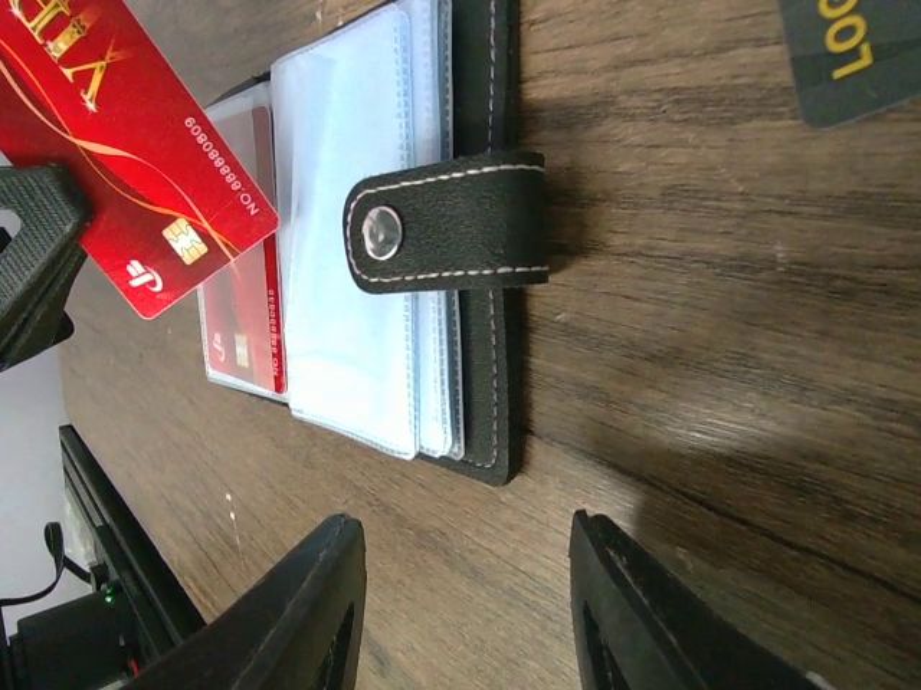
After turning this image a quarter turn counterclockwise, is the red card at pixel (94, 101) above or below the dark grey card marked VIP at pixel (855, 49)?
below
If the picture were reflected across its vertical centre line, is the dark grey card marked VIP at pixel (855, 49) then to the left or right of the red card at pixel (94, 101)?
left
First claim: the dark grey card marked VIP at pixel (855, 49) is not nearer the camera than the red card at pixel (94, 101). Second claim: the red card at pixel (94, 101) is not nearer the camera than the dark grey card marked VIP at pixel (855, 49). Which is accurate, the first claim or the second claim?
the second claim
